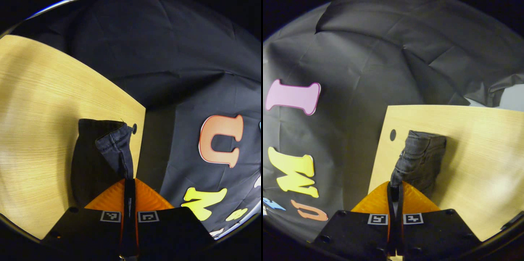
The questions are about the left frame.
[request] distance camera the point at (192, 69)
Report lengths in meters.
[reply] Approx. 0.469 m.
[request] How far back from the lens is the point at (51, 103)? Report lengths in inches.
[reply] Approx. 6.8 in.
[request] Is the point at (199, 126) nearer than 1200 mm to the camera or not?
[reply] Yes.
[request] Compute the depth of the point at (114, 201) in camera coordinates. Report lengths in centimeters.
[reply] Approx. 8.7 cm.
